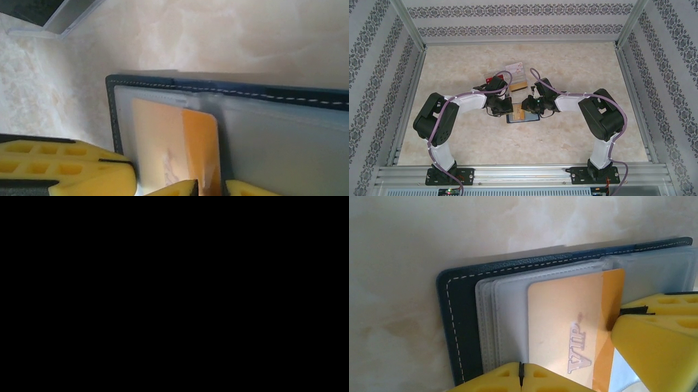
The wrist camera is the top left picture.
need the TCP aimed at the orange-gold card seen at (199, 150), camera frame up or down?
up

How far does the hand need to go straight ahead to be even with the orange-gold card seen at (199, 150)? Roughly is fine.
1 centimeter

